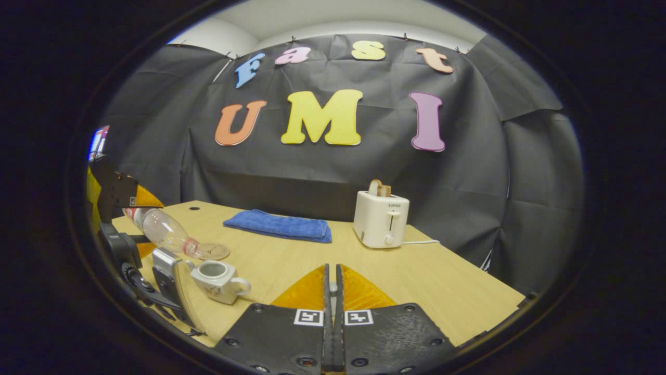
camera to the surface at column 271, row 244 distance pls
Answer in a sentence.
It's roughly 17.1 inches from the lens.
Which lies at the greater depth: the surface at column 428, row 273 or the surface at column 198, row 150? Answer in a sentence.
That's the surface at column 198, row 150.
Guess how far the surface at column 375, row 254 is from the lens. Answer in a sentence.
It's 16.9 inches away.
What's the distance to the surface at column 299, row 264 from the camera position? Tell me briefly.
Depth: 13.8 inches.
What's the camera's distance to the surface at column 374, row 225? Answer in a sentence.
It's about 18.1 inches away.
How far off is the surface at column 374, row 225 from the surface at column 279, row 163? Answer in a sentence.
I'd say 19.3 inches.
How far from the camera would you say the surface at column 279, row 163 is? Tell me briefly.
27.5 inches, roughly.
